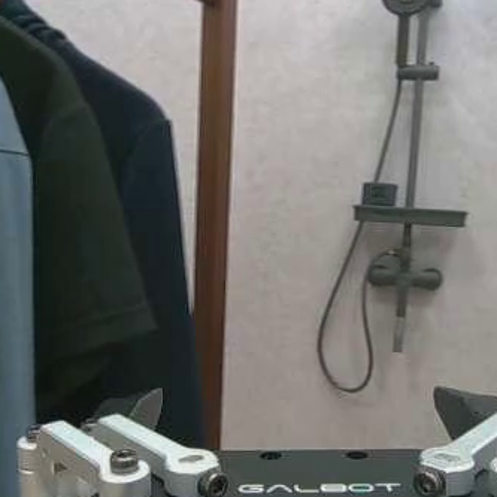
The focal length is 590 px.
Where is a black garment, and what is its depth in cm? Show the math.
Position in the image: (93, 308)
Opposite edges: (13, 27), (98, 378)
Size in pixels = √((98 − 13)² + (378 − 27)²) = 361 px
Actual size ≈ 25.2 cm
Depth = focal length × actual size / size in pixels = 590 × 25.2 / 361 = 41.2 cm
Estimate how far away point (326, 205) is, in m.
1.615
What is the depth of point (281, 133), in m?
1.630
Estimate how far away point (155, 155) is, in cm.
44.6
